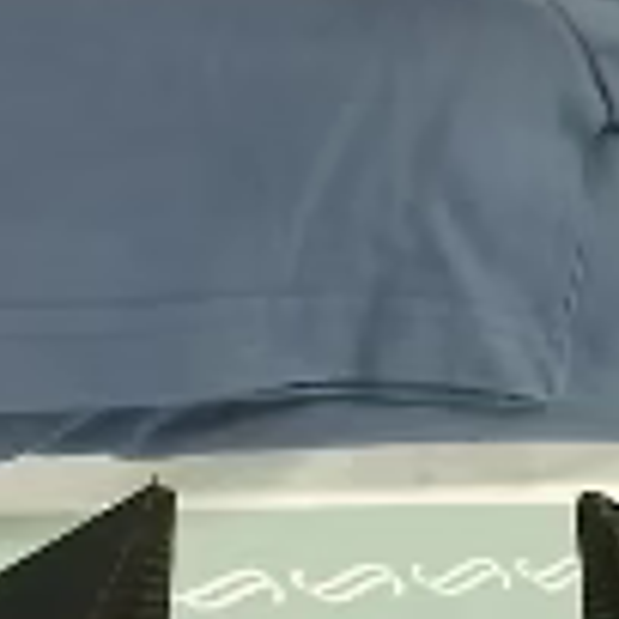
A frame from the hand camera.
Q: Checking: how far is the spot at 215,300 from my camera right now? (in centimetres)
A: roughly 34.4cm
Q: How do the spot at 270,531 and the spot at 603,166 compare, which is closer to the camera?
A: the spot at 270,531
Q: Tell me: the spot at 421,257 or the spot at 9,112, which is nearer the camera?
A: the spot at 9,112
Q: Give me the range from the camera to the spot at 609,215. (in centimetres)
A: roughly 40.9cm
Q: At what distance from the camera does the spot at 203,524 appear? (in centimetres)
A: roughly 33.8cm
